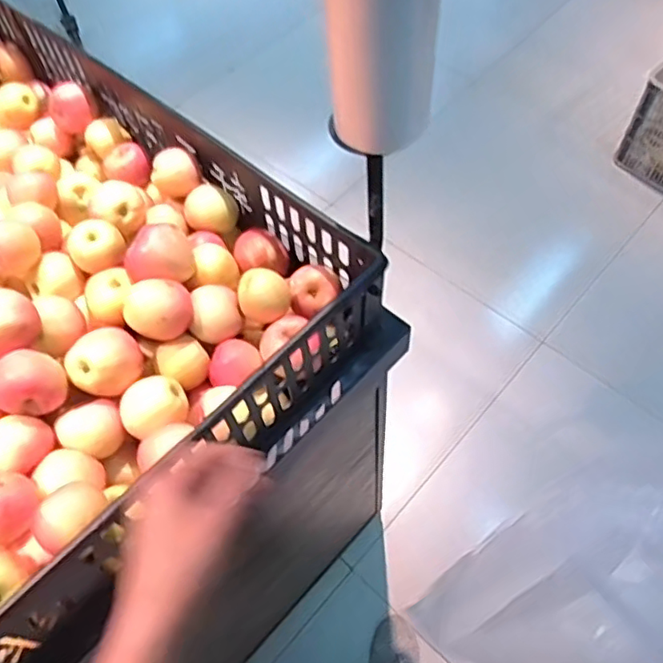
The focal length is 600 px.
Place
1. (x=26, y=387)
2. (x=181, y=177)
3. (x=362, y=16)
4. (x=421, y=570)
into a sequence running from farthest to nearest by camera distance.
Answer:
(x=421, y=570) > (x=181, y=177) > (x=26, y=387) > (x=362, y=16)

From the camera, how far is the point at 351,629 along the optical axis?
4.380ft

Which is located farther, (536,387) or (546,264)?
(546,264)

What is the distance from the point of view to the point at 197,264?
2.224 feet

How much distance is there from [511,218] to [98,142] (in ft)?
4.698

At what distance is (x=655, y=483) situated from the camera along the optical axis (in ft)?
5.081

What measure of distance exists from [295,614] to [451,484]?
468mm

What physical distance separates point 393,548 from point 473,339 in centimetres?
59.8

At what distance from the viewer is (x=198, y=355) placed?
2.130 feet

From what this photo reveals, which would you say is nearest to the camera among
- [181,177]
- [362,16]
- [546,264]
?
[362,16]

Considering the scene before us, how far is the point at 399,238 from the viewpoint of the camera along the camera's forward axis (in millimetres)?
2072

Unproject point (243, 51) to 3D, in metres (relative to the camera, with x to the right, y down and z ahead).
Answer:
(-0.382, -1.219, 2.604)

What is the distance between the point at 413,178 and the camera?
2.012 meters

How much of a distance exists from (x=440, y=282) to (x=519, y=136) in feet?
1.977

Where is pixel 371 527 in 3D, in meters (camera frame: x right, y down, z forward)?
(0.091, 0.441, 1.348)

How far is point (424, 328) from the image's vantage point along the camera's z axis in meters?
1.701

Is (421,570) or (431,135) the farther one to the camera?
(431,135)

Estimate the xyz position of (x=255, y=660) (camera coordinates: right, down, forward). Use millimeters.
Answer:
(-165, 708, 1289)

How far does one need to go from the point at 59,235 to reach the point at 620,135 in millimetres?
1629

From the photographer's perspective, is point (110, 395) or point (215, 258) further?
point (215, 258)

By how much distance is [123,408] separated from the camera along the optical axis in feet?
2.013

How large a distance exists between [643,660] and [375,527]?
0.966 metres

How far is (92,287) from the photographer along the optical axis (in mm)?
645
